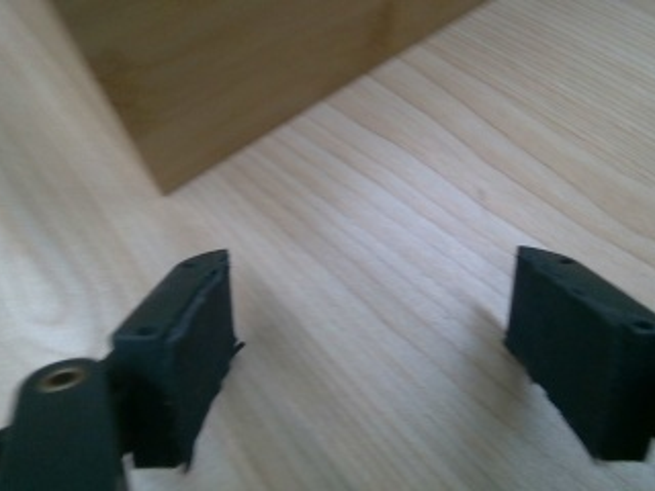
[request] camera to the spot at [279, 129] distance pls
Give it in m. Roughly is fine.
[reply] 0.14 metres, roughly.
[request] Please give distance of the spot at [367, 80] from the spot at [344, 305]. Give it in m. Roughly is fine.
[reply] My estimate is 0.08 metres.
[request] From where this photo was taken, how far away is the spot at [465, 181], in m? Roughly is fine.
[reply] About 0.13 metres.
